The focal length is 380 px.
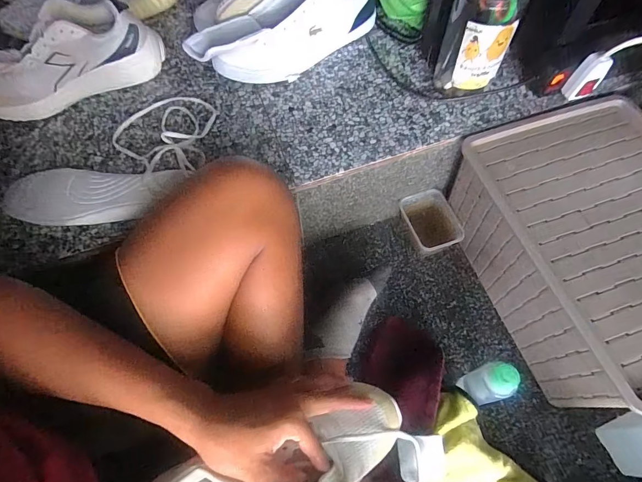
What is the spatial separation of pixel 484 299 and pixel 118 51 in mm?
695

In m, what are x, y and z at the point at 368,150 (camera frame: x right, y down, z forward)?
(0.069, -0.132, 0.555)

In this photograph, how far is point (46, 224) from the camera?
50.0cm

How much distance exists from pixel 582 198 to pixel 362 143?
1.016 feet

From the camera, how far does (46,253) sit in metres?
0.494

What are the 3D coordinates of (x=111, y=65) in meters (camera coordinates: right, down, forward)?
(-0.326, -0.273, 0.596)

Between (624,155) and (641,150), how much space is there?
1.12 inches

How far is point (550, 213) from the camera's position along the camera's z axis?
509mm

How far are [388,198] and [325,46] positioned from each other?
10.70 inches

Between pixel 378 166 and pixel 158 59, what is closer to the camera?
pixel 378 166

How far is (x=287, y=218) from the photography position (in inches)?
17.54

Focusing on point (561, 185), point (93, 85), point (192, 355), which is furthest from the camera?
point (93, 85)

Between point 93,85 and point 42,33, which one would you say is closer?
point 42,33

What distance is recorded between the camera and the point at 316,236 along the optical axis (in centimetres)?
66.6

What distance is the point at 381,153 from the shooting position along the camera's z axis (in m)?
0.553

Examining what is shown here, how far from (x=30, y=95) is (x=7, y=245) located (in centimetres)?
23.6

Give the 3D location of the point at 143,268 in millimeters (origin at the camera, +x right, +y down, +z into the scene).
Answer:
(-186, 29, 401)

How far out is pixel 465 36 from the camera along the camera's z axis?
0.505 m

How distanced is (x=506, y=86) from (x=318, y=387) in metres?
0.539

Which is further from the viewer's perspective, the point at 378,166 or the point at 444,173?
the point at 444,173

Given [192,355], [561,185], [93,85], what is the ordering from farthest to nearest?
[93,85], [561,185], [192,355]

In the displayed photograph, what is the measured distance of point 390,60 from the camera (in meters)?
0.645

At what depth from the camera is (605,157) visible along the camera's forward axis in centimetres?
54.8
